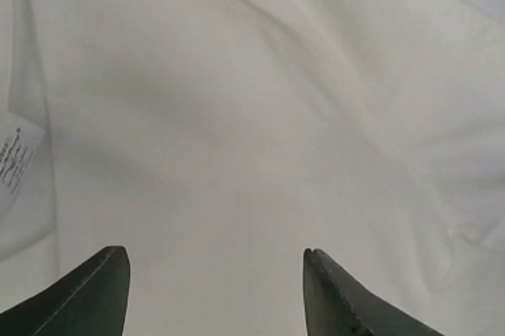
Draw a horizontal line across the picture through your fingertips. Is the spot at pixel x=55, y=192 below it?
No.
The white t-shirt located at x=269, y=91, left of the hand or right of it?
Easy: right.
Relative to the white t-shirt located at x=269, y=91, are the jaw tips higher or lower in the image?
The jaw tips are lower in the image.
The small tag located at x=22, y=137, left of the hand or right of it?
Easy: left.
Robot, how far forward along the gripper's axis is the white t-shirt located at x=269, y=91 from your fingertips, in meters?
Around 0.098 m to go.
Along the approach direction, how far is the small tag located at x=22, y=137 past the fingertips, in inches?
Approximately 2.5 in.
